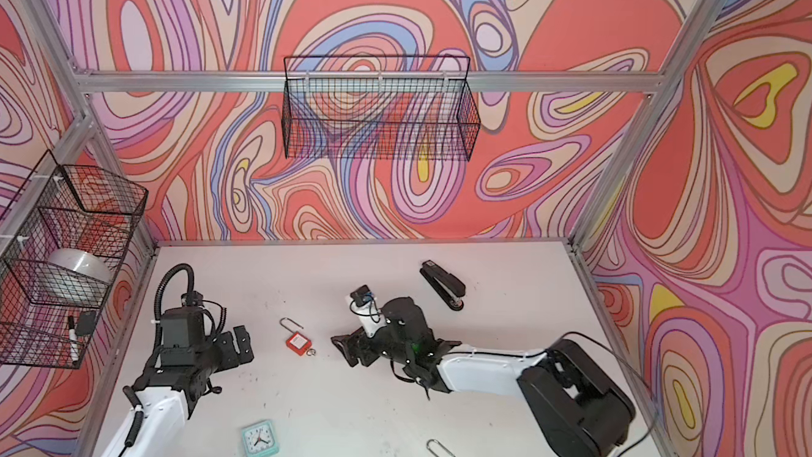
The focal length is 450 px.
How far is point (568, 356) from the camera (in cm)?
54.4
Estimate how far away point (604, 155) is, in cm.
109.8
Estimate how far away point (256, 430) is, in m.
0.870
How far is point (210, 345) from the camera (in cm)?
76.0
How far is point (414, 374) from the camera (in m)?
0.739
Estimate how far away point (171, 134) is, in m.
1.030
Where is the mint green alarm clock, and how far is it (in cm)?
(260, 443), 85.5 cm
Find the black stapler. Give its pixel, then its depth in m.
(451, 290), 1.081 m
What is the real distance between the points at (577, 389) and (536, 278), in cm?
63.9
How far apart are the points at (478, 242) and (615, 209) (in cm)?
34.3
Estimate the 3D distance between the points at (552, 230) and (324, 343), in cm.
74.9
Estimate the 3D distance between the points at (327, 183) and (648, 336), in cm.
82.9
